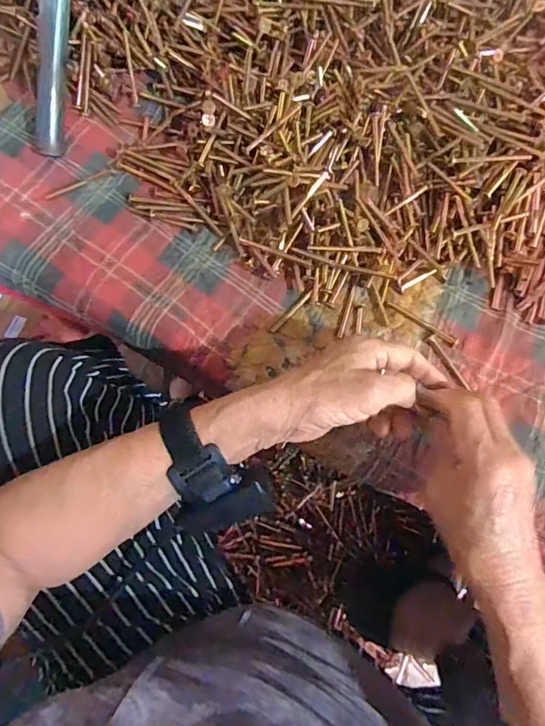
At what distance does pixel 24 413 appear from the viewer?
1.113 feet

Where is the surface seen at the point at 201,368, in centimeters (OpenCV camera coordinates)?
(-6.1, 0.2, 41.4)

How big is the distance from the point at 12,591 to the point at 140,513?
0.077m

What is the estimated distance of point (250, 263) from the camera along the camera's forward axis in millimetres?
424

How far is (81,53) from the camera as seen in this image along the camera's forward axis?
445mm

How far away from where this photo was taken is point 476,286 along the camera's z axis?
42.4cm

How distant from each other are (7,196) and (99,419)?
9.30 inches

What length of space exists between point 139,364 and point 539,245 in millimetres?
636

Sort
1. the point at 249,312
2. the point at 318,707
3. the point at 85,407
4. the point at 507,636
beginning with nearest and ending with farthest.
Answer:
1. the point at 507,636
2. the point at 318,707
3. the point at 85,407
4. the point at 249,312

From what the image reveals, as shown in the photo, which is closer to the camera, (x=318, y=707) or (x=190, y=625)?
(x=318, y=707)

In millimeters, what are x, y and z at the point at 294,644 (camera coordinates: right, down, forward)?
(18, 212, 385)

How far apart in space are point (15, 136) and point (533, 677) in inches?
23.38

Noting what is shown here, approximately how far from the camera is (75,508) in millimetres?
300

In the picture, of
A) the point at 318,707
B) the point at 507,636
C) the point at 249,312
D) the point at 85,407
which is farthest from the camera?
the point at 249,312

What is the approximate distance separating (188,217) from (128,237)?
59mm

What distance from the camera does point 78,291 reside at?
42.3 centimetres

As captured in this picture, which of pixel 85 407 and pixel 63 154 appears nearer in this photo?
pixel 85 407

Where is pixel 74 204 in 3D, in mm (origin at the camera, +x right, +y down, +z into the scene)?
(-188, -153, 439)

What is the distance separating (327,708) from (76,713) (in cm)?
15.8

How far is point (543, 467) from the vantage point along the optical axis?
389mm

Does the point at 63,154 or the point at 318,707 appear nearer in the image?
the point at 318,707

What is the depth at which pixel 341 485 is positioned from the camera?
2.455 feet

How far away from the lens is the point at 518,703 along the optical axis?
29.0cm
